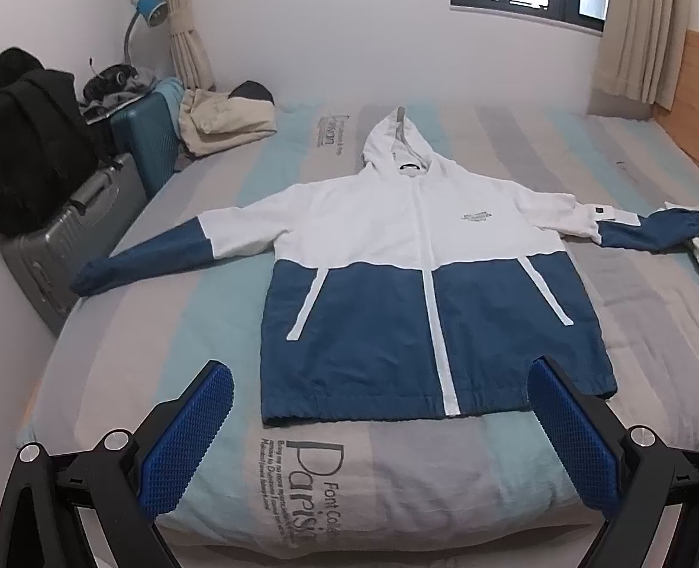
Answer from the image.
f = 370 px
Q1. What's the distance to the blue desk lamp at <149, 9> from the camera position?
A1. Maybe 34.6 in.

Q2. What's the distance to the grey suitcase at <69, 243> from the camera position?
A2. Maybe 27.4 in.

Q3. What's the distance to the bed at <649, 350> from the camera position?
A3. Maybe 16.4 in.

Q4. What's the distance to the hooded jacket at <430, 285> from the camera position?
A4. Maybe 23.4 in.

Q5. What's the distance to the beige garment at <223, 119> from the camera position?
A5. Maybe 42.4 in.

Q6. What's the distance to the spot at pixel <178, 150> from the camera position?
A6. Maybe 43.0 in.

